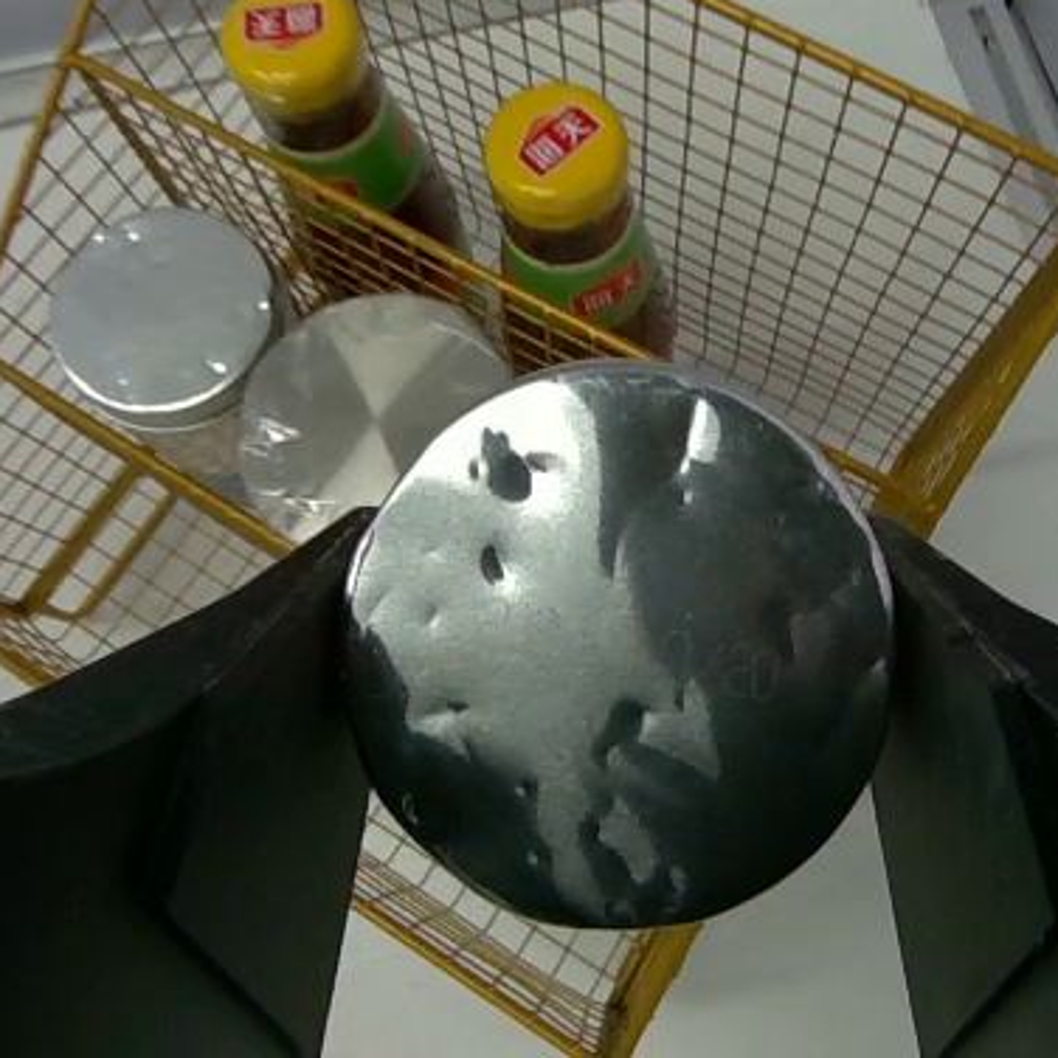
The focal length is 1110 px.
**Estimate depth: the silver-lidded bottle.
[A] 16 centimetres
[B] 11 centimetres**
[B] 11 centimetres

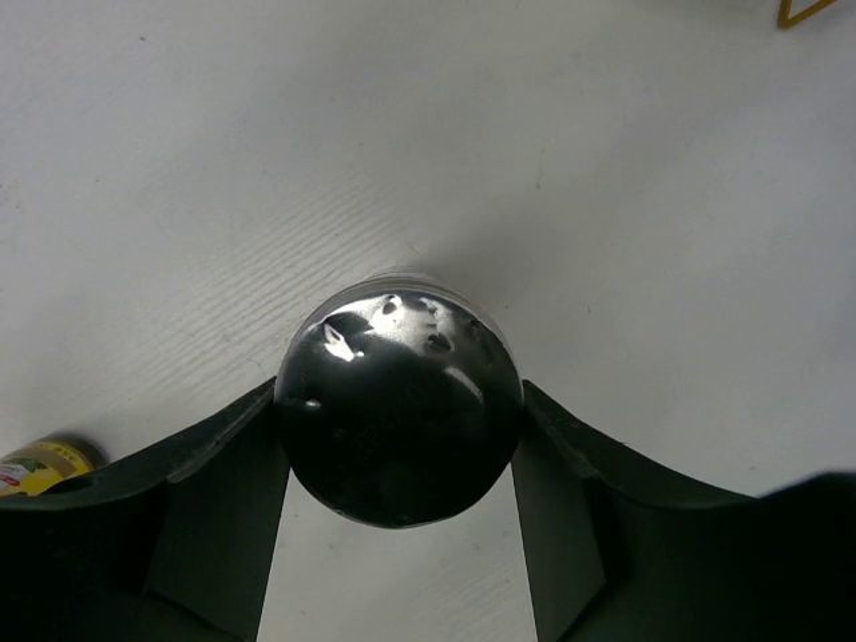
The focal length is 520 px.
**Estimate depth: the flat silver lid.
[A] 38 centimetres
[B] 21 centimetres
[C] 12 centimetres
[D] 6 centimetres**
[C] 12 centimetres

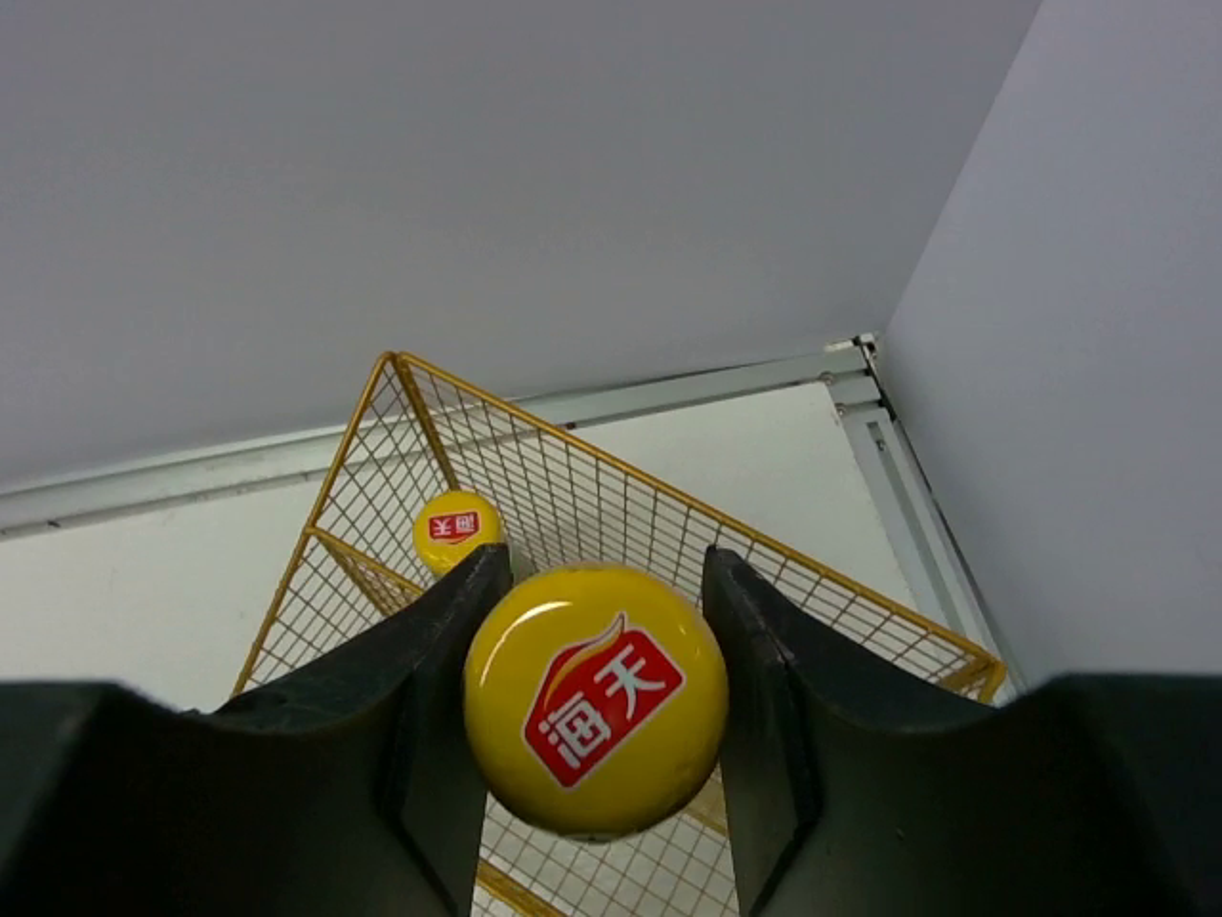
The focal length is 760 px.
**Estimate depth: the yellow-capped bottle.
[A] 20 centimetres
[B] 98 centimetres
[C] 45 centimetres
[D] 9 centimetres**
[D] 9 centimetres

